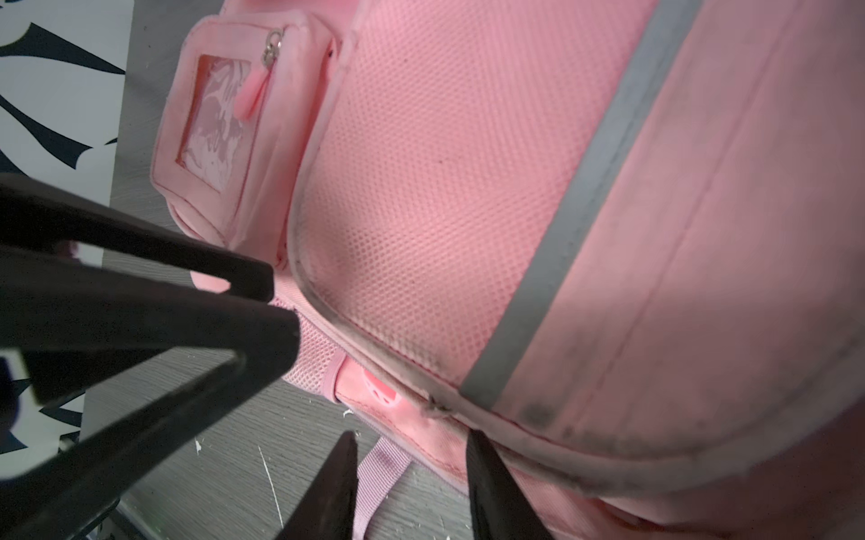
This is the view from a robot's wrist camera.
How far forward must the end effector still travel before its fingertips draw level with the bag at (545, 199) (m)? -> 0.018 meters from the fingertips.
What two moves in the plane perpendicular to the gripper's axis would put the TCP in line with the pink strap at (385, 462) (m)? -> It's 0.017 meters left and 0.104 meters down in the gripper's frame.
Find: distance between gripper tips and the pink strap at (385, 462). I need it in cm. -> 12.2 centimeters in a straight line.
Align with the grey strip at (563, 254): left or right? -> Going by the photo, right.
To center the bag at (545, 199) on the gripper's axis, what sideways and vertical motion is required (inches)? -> The in-plane displacement from the gripper axis to the bag at (545, 199) amounts to 1.4 inches right and 2.7 inches up.
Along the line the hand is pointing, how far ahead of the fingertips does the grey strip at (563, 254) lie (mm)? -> Around 8 millimeters to go.
